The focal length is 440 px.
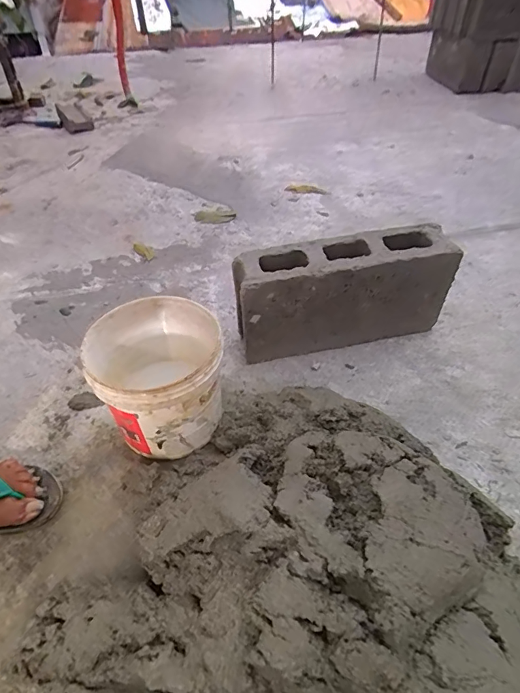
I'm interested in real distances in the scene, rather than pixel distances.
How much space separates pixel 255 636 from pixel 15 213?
1.361 meters

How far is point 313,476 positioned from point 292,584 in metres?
0.127

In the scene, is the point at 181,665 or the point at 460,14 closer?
the point at 181,665

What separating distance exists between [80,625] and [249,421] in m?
0.354

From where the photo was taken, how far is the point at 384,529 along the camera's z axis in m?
0.466

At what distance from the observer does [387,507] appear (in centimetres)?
48.2

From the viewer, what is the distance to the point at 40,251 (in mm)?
1184

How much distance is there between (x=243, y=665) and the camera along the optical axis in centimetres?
45.5

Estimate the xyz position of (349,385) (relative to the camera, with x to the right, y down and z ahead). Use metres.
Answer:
(0.165, 0.073, 0.820)

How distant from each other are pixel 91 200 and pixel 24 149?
60.4cm

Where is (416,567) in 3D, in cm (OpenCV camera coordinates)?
(15.6, 22.0, 44.0)

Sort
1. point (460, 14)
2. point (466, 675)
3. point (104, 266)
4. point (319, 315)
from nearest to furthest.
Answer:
point (466, 675)
point (319, 315)
point (104, 266)
point (460, 14)

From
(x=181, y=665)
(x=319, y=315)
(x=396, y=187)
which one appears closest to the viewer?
(x=181, y=665)

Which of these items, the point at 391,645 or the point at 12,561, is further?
the point at 12,561

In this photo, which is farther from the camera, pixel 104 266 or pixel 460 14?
pixel 460 14

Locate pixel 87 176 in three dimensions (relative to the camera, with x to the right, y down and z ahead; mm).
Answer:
(-596, -586, 1530)

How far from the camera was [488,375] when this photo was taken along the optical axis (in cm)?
82.3

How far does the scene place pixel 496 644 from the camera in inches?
17.02

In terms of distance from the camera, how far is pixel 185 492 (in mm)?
572

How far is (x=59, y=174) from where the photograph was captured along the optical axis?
60.29 inches

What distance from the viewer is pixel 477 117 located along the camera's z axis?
1.879 meters

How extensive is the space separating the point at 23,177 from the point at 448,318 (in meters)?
1.447

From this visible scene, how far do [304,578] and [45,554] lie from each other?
0.378 metres
